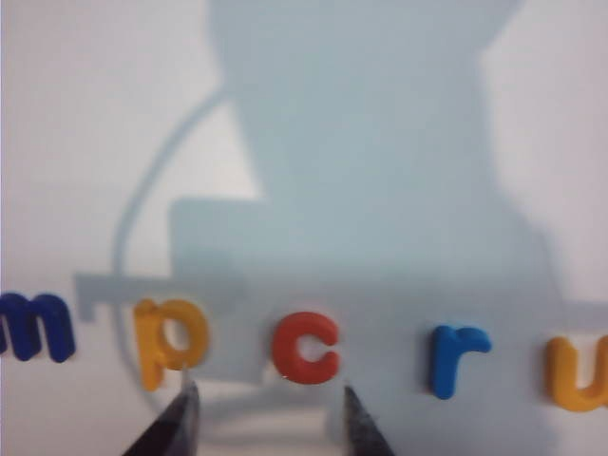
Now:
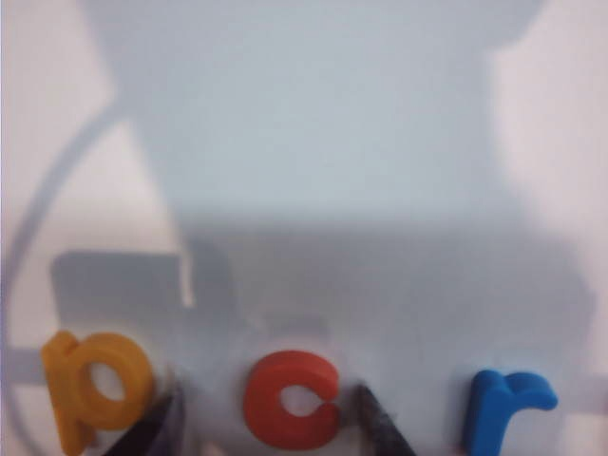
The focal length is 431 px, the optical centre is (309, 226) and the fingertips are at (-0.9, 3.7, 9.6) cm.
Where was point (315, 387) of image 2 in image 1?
[322, 336]
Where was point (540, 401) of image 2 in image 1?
[479, 346]
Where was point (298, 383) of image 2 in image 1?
[310, 332]
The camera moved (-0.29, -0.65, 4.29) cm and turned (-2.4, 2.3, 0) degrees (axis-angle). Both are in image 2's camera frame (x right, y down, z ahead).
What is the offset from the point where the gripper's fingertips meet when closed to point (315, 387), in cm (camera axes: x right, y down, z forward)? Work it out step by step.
Same point in image 1: (322, 336)
Lens distortion: small
Corrected for the turn = (322, 336) rotated by (2.4, -2.3, 0) degrees = (305, 317)
Disparity in y = 317 - 387 = -70 px
Pixels from centre = 317 - 226 = 91 px
Depth = (focal length · move down - pixels from centre · move ahead) / disparity = (431 · (-0.65) - 91 · 4.29) / (-70) = (-280.15 - 390.39) / (-70) = -670.54 / (-70) = 9.6 cm
Right of the camera = (x - centre x) · depth / focal length = (315 - 309) · 9.6 / 431 = 0.1 cm
Down from the camera = (y - centre y) · depth / focal length = (387 - 226) · 9.6 / 431 = 3.6 cm
From the fingertips = (right, down, depth) - fingertips = (0.1, 3.6, 9.6) - (-0.9, 3.7, 9.6) = (1.0, -0.1, 0.0) cm
Between the fingers? yes
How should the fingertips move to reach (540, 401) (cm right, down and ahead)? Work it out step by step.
Same point in image 1: (479, 346)
Lens distortion: small
Corrected for the turn = (479, 346) rotated by (2.4, -2.3, 0) degrees = (458, 325)
Disparity in x = 458 - 540 = -82 px
Pixels from centre = 458 - 309 = 149 px
Depth = (focal length · move right - pixels from centre · move ahead) / disparity = (431 · (-0.29) - 149 · 4.29) / (-82) = (-124.99 - 639.21) / (-82) = -764.2 / (-82) = 9.3 cm
Right of the camera = (x - centre x) · depth / focal length = (540 - 309) · 9.3 / 431 = 5.0 cm
Down from the camera = (y - centre y) · depth / focal length = (401 - 226) · 9.3 / 431 = 3.8 cm
From the fingertips = (right, down, depth) - fingertips = (5.0, 3.8, 9.3) - (-0.9, 3.7, 9.6) = (5.9, 0.1, -0.3) cm
Between the fingers? no
